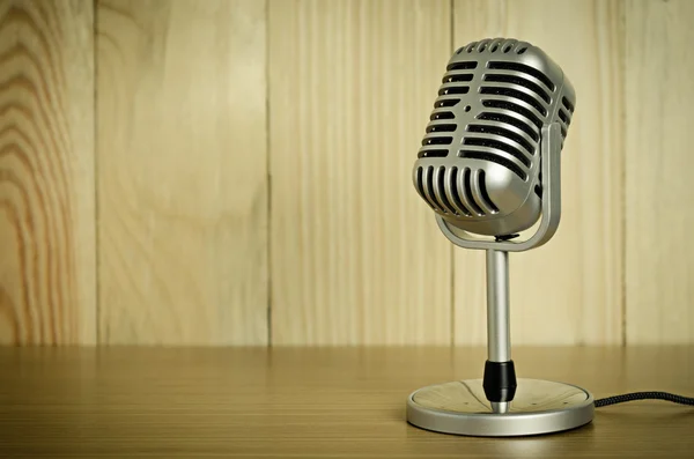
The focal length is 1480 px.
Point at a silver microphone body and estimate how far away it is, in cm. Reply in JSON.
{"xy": [492, 135], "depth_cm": 73.0}
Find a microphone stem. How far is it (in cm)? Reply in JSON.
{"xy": [499, 334], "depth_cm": 77.0}
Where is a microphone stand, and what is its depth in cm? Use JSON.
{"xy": [500, 375], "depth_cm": 76.5}
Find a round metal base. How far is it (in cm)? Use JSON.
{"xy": [486, 422], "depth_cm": 74.1}
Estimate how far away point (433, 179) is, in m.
0.738
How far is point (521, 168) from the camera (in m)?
0.733
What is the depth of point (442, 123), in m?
0.749
